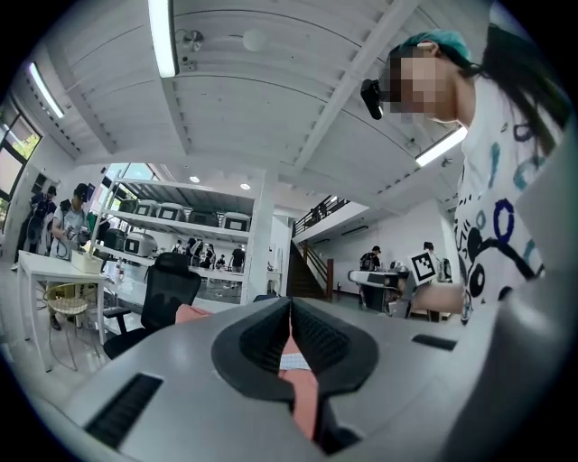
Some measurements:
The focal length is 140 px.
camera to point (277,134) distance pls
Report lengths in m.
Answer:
1.754 meters.
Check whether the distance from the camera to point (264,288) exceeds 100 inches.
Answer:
No.
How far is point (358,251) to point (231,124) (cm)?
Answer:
521.1 centimeters.
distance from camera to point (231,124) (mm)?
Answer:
1560 millimeters.
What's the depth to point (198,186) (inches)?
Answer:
51.1 inches.
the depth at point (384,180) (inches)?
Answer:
95.0 inches.
